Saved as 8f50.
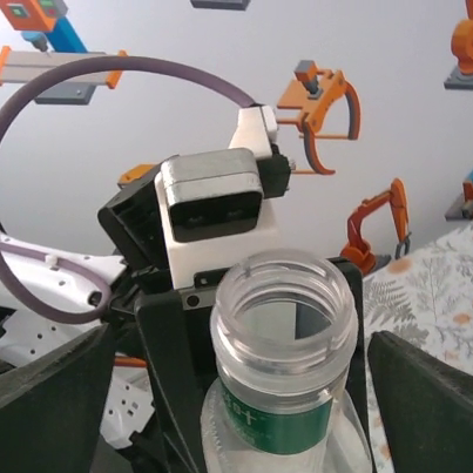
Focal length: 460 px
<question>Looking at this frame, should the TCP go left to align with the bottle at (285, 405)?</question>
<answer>No.</answer>
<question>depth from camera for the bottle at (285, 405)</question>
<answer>14.7 centimeters.</answer>
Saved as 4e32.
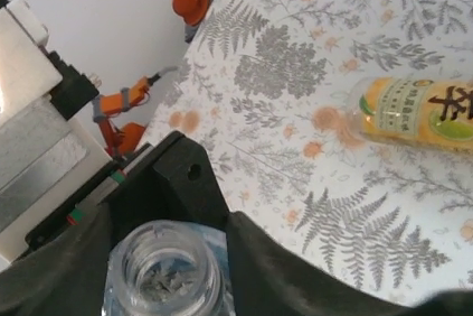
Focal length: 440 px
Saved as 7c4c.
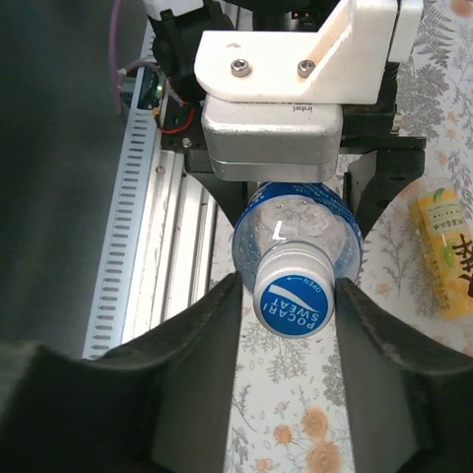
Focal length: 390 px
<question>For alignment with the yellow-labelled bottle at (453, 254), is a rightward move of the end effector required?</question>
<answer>Yes.</answer>
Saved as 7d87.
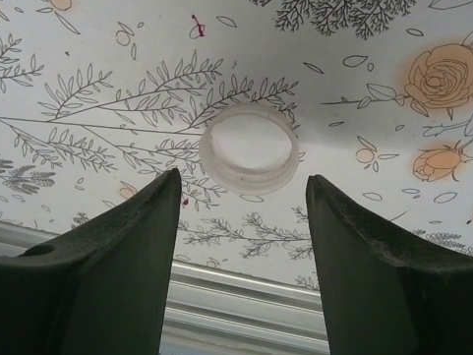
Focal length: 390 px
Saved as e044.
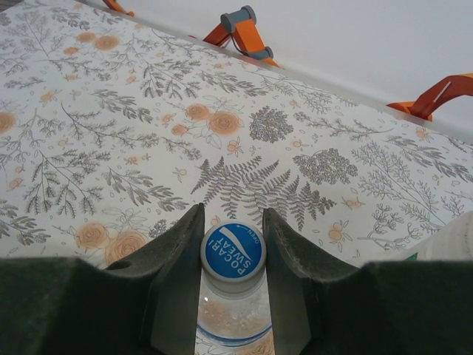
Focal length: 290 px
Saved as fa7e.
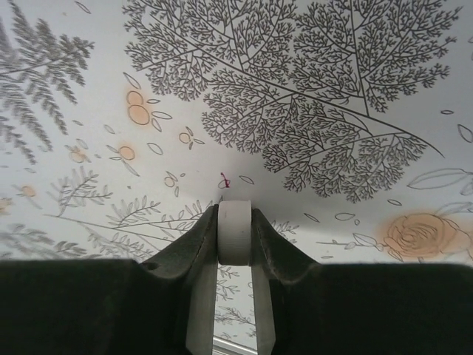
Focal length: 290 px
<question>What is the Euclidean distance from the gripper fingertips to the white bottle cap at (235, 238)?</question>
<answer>1.6 centimeters.</answer>
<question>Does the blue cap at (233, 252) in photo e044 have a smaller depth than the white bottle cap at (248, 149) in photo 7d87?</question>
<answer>Yes.</answer>
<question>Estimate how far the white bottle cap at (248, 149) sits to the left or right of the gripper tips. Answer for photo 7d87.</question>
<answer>Right by 0.2 centimeters.</answer>
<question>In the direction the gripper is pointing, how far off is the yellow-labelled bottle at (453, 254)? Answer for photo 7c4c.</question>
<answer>20.0 centimeters.</answer>
